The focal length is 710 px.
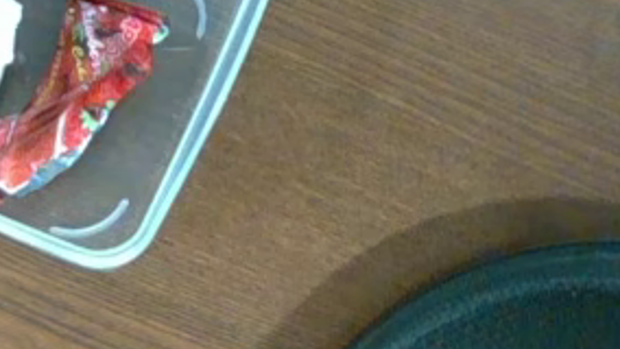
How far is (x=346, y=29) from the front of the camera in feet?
1.227

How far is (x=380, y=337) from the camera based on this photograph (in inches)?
12.78

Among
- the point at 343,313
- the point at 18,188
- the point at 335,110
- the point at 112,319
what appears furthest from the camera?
the point at 335,110

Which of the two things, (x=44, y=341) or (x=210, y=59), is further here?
(x=210, y=59)

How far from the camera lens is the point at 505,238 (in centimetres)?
36.3

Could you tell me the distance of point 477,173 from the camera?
36.9 centimetres

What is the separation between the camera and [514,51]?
0.393 m

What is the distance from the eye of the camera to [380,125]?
364 millimetres

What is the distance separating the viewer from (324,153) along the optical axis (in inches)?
13.90

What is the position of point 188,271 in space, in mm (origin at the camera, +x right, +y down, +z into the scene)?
(-56, 45, 321)

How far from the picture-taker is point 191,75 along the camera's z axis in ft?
1.135

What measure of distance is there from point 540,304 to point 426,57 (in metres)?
0.132

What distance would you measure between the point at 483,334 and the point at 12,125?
23.1cm

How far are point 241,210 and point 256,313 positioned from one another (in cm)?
4.9

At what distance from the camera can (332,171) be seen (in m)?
0.352

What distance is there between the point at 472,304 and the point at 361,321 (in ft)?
0.167

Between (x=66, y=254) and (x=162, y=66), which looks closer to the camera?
(x=66, y=254)

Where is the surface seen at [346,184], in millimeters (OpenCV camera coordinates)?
(16, 5, 351)

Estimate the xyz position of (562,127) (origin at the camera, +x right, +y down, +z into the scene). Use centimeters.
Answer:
(12.3, -2.2, 38.7)

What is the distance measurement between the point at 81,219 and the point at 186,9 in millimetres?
117

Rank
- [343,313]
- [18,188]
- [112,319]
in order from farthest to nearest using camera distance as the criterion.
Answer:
[343,313] > [112,319] > [18,188]

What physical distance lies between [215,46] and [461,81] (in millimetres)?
125
